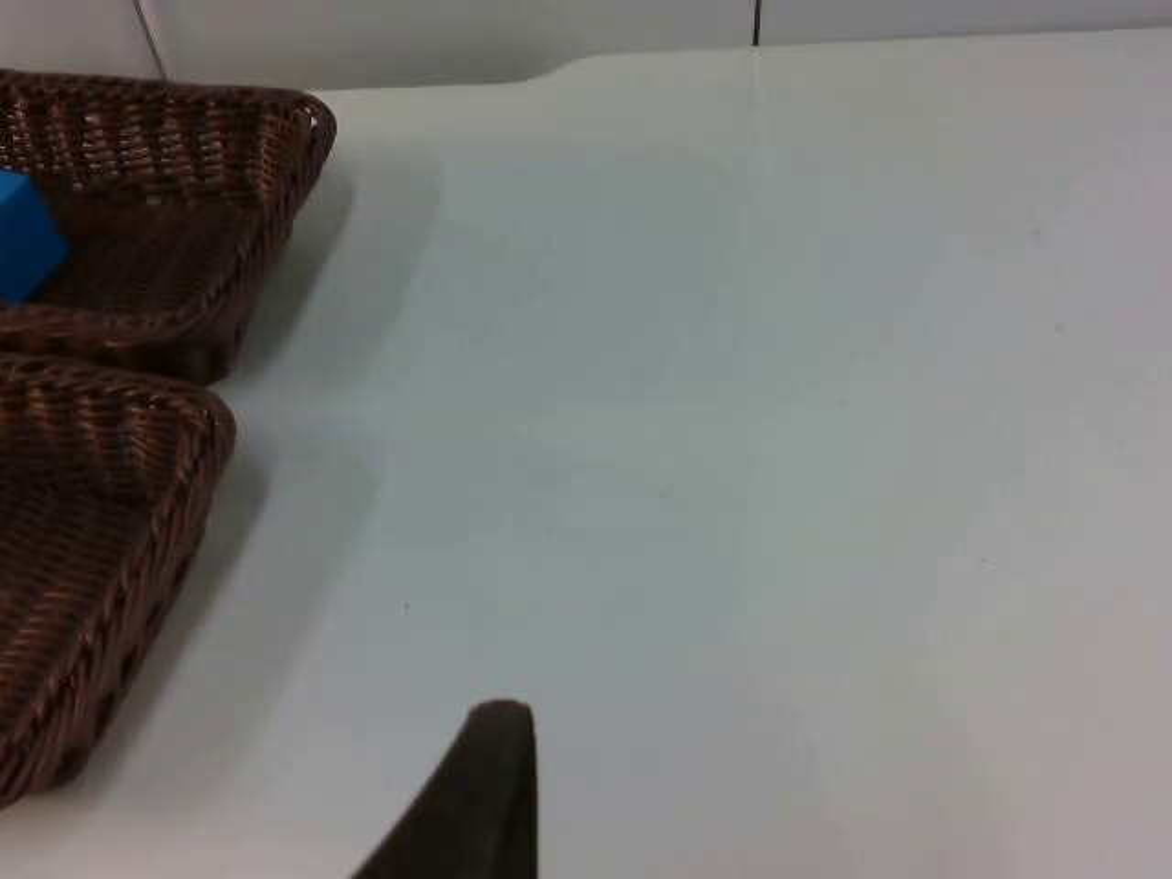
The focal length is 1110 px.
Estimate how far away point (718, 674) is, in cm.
43.8
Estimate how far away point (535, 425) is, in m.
0.529
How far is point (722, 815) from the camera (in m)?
0.402
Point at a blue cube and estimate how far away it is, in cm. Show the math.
Pixel: (33, 248)
Edge pixels: (33, 185), (33, 290)
Size in the image = 290 - 185 = 105 px
Physical size ≈ 5.2 cm
Distance = focal length · physical size / size in the image = 1110 · 5.2 / 105 = 55.0 cm
